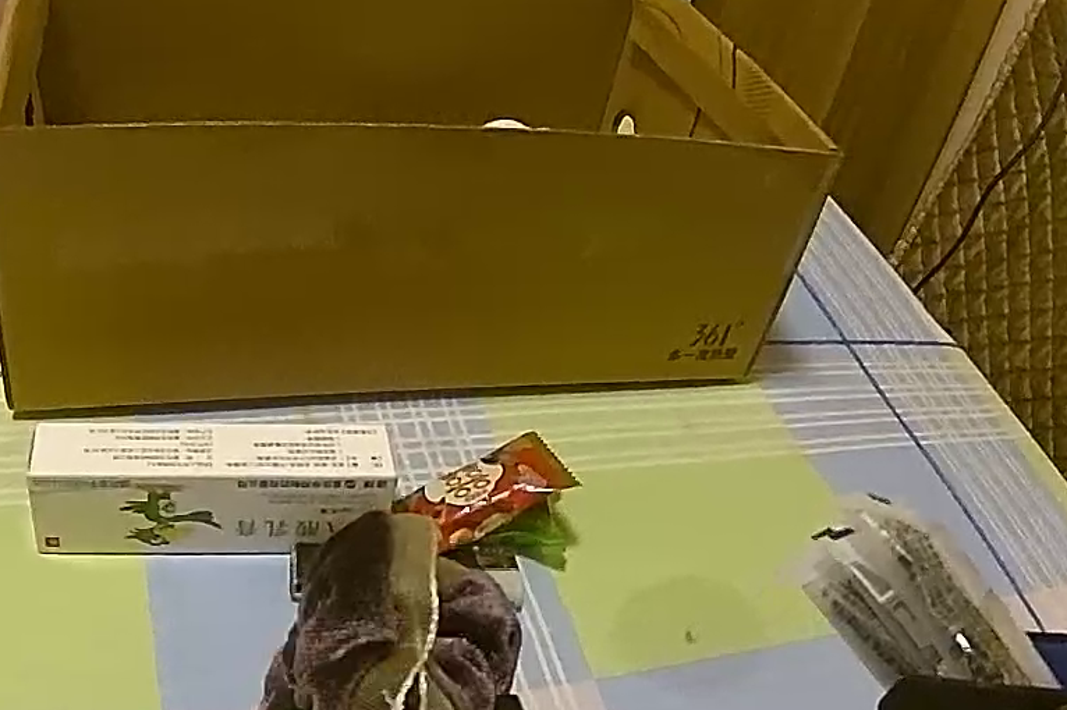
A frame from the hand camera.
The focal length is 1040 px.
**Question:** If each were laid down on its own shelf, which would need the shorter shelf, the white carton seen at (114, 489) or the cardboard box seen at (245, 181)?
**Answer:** The white carton.

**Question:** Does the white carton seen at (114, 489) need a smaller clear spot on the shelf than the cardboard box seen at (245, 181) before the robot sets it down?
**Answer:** Yes.

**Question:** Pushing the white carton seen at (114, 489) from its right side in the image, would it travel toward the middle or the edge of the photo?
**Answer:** The edge.

